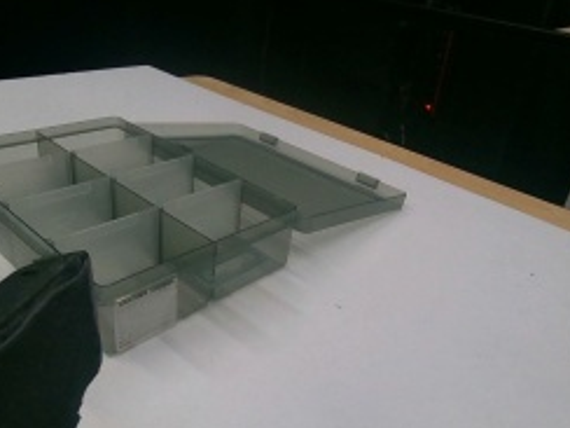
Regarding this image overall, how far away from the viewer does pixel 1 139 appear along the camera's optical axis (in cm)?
34.8

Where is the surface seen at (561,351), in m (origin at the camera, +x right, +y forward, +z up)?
(0.153, 0.274, -0.077)

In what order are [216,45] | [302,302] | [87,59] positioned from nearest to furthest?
[302,302], [87,59], [216,45]

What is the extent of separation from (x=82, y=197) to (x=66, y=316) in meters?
0.246

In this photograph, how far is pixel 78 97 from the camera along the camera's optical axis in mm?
580

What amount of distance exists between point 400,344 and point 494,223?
191 mm

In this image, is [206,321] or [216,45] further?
[216,45]

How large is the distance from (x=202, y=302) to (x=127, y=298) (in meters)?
0.055

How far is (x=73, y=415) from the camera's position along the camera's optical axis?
75mm

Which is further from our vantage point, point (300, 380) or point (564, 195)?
point (564, 195)

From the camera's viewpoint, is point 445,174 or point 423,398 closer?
point 423,398

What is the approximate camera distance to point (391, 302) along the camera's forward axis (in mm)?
298

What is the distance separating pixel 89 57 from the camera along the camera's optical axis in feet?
3.824

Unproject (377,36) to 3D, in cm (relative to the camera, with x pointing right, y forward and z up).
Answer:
(28.6, 159.1, 54.9)

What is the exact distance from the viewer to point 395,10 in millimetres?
1249

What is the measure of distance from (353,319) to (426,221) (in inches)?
5.88

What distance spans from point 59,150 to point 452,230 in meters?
0.291

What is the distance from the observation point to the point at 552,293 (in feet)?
1.069

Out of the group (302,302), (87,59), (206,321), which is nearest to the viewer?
(206,321)

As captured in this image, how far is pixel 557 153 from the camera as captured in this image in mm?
1726

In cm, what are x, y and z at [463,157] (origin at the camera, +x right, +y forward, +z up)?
(68.0, 192.9, 21.2)

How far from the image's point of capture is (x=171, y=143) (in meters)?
0.370

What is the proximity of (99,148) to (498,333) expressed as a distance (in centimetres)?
28.2
